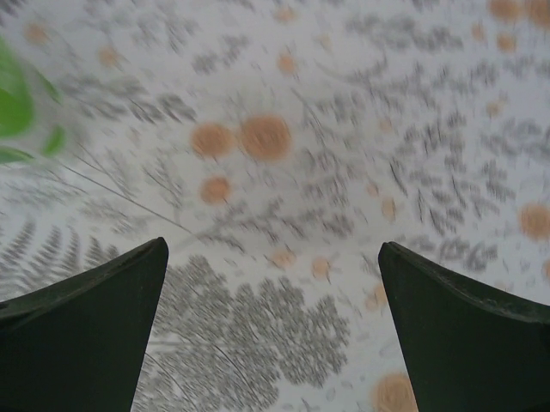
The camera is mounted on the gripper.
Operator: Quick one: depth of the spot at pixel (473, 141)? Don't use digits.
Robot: two hundred seventy-three millimetres
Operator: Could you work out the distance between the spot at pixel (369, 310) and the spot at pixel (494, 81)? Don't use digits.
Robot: two hundred twenty-five millimetres
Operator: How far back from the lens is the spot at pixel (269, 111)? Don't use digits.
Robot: two hundred sixty-two millimetres
